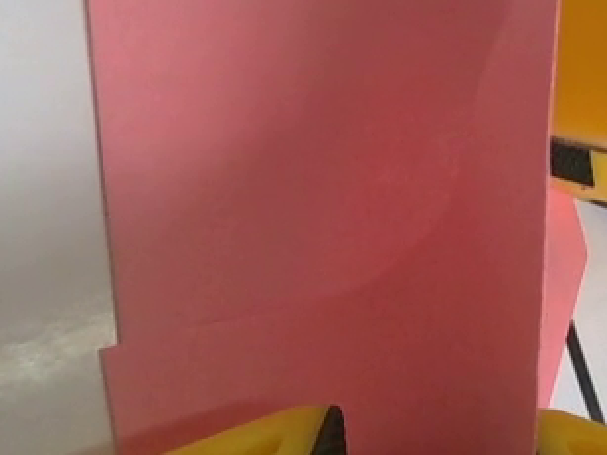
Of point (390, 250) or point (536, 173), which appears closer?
point (536, 173)

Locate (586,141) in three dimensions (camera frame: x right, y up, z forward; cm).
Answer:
(3.2, 1.0, 8.6)

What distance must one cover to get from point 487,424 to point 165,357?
0.133 feet

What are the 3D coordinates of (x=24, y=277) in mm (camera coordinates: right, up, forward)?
(-31, -5, 93)

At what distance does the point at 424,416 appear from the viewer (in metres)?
0.088

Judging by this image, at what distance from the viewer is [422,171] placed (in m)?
0.128

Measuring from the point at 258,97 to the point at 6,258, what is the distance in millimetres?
40

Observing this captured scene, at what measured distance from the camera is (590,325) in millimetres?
148

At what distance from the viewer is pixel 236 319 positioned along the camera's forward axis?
0.347 feet

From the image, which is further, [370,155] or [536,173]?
[370,155]

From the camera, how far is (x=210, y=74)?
110 millimetres

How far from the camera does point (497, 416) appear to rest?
8.0cm

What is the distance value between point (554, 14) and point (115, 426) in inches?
2.71

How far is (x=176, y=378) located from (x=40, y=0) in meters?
0.049

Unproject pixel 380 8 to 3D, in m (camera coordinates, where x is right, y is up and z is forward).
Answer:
(0.013, 0.037, 0.129)

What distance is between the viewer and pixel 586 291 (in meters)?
0.149

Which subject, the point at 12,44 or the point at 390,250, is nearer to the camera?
the point at 12,44

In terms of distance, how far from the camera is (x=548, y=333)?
139 millimetres

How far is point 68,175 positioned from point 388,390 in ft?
0.150

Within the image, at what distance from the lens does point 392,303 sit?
106 millimetres

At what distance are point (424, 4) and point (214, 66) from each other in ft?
0.135
